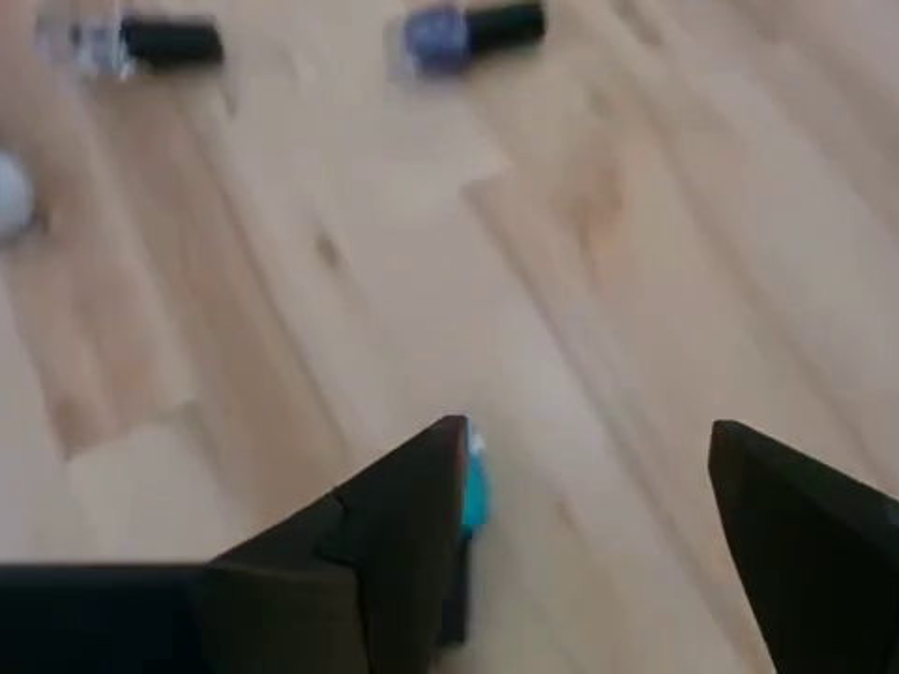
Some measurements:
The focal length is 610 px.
> Which side of the black cap at (171, 45), left or right in the camera view, faces away from the purple bottle at (450, 34)?
left
> To grab the purple bottle at (450, 34) from the side while staying clear of the black cap at (171, 45), approach from its left or right side, camera's view?
right
